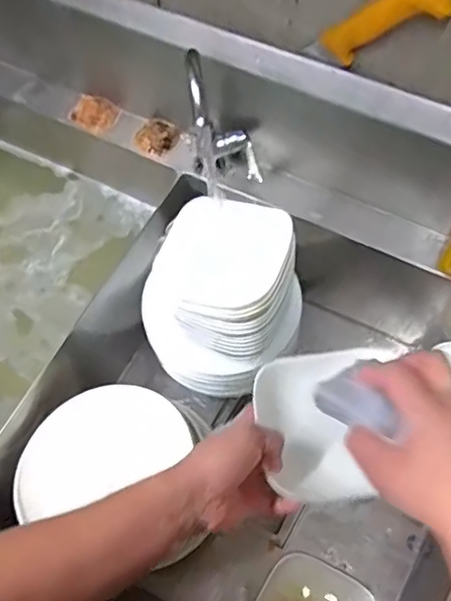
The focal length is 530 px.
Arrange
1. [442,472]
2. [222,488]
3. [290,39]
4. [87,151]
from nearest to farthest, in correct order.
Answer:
[442,472] < [222,488] < [290,39] < [87,151]

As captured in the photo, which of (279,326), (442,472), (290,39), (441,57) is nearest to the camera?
(442,472)

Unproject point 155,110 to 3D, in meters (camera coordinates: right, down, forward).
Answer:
(-0.106, -0.281, 0.864)

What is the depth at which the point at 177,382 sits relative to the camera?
0.820 metres

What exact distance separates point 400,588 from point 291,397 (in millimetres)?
383

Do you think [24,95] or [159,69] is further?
[24,95]

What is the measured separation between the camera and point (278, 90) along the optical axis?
79.1cm

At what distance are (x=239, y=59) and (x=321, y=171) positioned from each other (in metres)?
0.208

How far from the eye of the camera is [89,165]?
1.044 m

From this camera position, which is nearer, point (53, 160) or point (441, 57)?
point (441, 57)

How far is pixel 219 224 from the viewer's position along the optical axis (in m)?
0.706

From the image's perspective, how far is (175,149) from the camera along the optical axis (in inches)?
32.85

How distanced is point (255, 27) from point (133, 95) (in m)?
0.252

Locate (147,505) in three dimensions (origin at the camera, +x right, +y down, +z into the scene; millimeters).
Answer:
(-64, 168, 410)

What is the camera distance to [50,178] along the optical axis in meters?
0.995

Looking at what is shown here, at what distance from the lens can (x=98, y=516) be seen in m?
0.398

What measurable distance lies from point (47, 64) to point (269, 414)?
0.700 m

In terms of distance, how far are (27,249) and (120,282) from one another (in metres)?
0.261

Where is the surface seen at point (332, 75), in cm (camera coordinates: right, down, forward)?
(12.1, -24.7, 63.6)

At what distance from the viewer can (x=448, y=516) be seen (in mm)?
337

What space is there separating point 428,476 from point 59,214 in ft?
2.588

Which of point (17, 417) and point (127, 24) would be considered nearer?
point (17, 417)

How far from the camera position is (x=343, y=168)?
2.732ft
